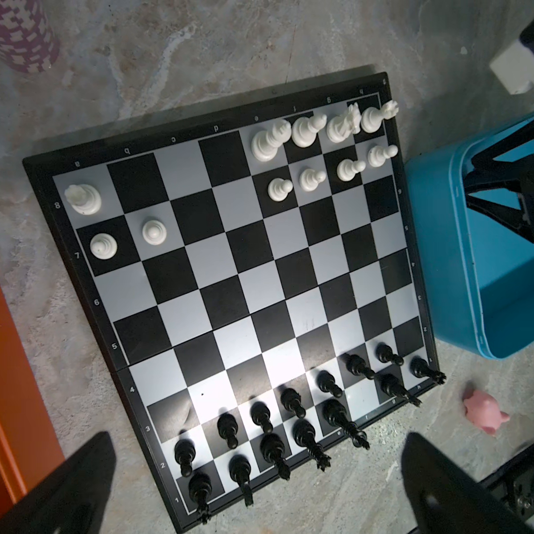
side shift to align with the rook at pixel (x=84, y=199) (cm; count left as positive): 10
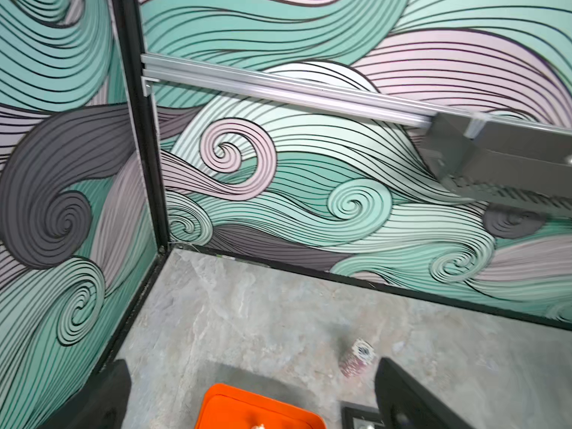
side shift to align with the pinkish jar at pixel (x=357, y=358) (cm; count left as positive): -19
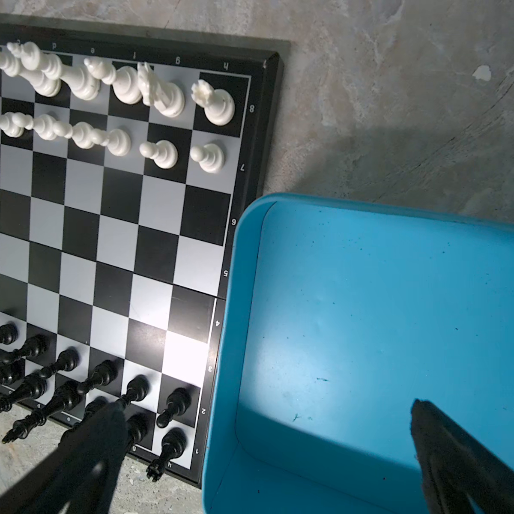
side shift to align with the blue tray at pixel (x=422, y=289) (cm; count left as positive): -9
